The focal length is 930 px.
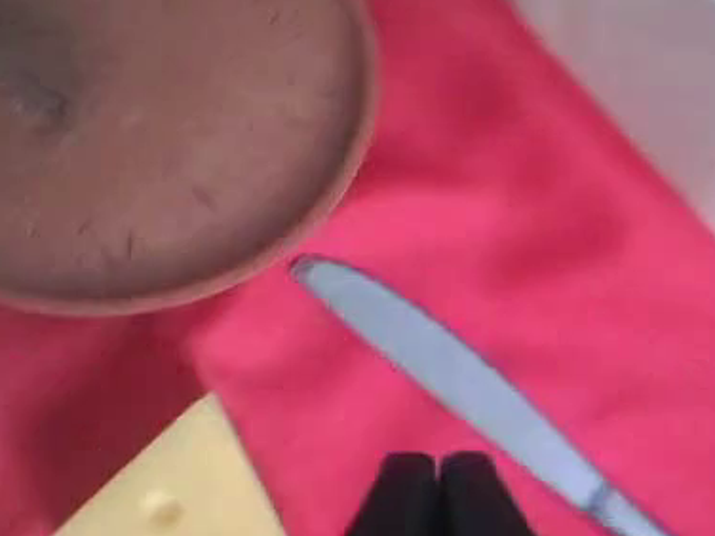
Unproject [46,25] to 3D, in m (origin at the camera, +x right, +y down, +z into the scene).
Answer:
(-0.087, -0.068, 0.273)

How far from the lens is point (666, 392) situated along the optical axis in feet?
0.820

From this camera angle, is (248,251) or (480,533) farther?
(248,251)

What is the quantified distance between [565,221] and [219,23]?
0.379ft

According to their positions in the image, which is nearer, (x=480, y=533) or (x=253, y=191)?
(x=480, y=533)

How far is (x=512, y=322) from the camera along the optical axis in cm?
25.5

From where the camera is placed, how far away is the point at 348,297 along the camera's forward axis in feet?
0.838

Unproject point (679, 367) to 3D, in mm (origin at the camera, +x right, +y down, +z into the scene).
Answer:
(88, 27, 252)

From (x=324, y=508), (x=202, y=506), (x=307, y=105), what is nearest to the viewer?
(x=202, y=506)

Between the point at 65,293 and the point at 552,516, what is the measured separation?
13.5 cm

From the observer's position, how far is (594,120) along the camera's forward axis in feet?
0.888

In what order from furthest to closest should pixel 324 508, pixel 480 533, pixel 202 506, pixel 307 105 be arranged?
1. pixel 307 105
2. pixel 324 508
3. pixel 202 506
4. pixel 480 533

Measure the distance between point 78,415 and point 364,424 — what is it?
0.231ft

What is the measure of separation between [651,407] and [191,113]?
15.0cm

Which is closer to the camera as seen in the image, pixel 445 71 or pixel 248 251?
pixel 248 251

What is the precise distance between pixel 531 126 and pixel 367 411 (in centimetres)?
9.7

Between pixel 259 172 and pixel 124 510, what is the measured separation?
0.099 metres

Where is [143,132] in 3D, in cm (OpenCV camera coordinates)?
(-5.8, -3.7, 26.3)

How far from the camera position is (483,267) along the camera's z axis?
0.260 metres

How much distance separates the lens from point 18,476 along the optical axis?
0.764ft

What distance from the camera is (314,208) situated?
0.828 feet

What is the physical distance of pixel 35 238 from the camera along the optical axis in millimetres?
249

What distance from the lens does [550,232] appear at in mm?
263
